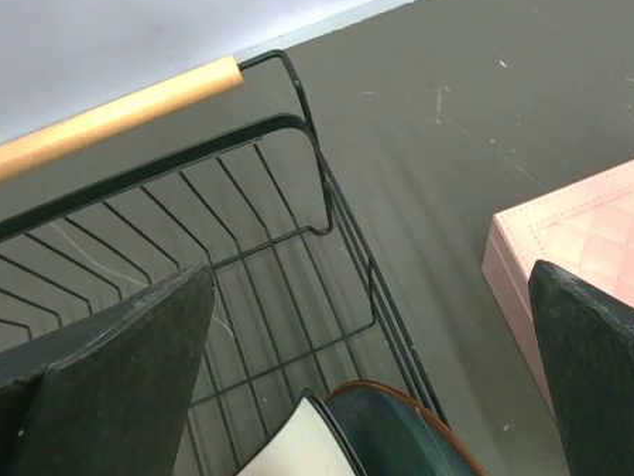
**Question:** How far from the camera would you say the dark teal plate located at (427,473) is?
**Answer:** 25.5 centimeters

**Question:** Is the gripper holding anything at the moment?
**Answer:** No, its fingers are spread apart and it doesn't appear to be holding anything.

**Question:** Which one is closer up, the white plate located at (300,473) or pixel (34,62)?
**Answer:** the white plate located at (300,473)

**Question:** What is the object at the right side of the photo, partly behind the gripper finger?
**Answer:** A pink, quilted box-like object

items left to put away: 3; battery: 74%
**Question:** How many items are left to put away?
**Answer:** 3 items

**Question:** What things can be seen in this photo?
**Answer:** There is a black wire rack with a wooden handle, a white item with a dark rim, a dark teal item with a brown rim, a pink quilted box-like object and two dark gripper fingers, on a grey surface.

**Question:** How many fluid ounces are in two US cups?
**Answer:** There are 16 US fluid ounces in two US cups.

